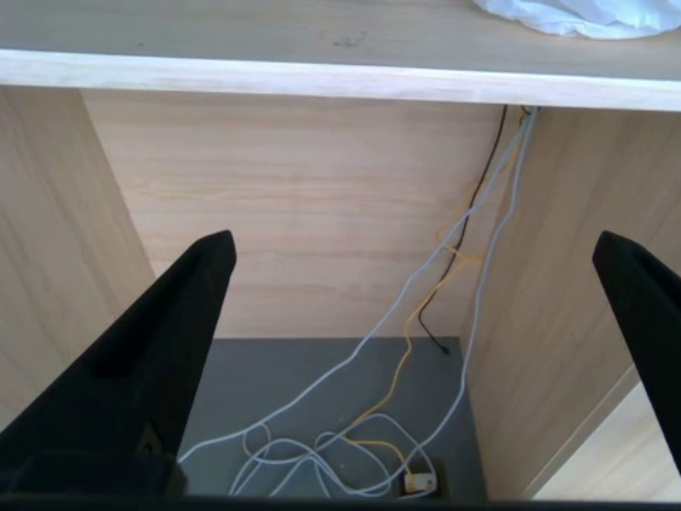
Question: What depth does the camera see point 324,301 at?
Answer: Maybe 1.311 m.

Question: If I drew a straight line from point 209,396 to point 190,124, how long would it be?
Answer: The distance is about 0.751 m.

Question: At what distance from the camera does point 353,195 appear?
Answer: Its depth is about 1.047 m.

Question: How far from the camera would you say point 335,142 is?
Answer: Around 0.958 m.

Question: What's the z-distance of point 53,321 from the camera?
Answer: 0.863 m or so.

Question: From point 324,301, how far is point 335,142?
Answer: Somewhere around 0.499 m.

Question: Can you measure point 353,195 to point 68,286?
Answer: Close to 0.563 m.

